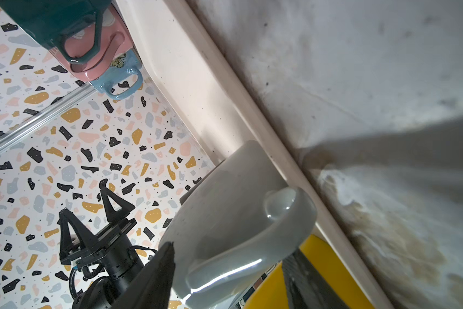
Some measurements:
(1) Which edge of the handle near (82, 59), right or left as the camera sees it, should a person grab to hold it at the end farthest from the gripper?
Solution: Left.
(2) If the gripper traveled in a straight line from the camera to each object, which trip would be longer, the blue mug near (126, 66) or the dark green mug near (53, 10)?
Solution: The blue mug.
